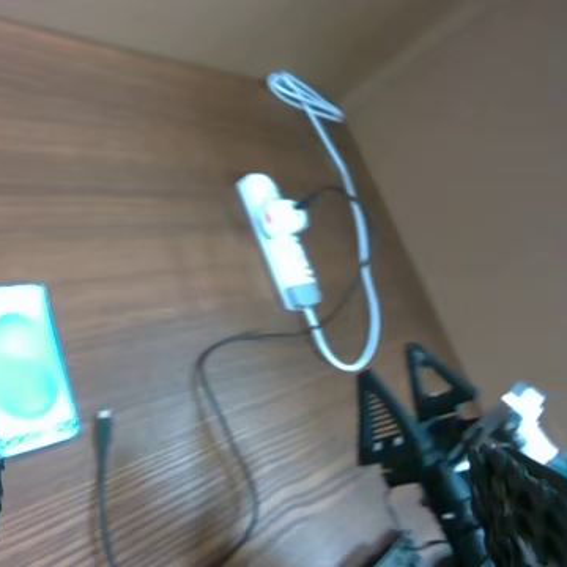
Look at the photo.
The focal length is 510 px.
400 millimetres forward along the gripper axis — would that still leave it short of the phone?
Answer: No.
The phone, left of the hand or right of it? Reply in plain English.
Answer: For alignment with the phone, the direction of travel is left.
